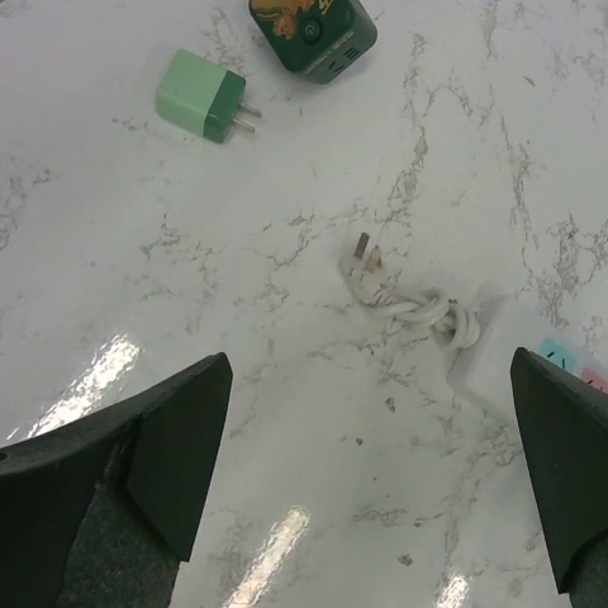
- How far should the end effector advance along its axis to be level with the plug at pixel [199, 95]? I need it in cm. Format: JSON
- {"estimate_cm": 21}
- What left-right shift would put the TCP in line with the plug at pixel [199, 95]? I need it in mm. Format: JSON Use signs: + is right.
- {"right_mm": -106}
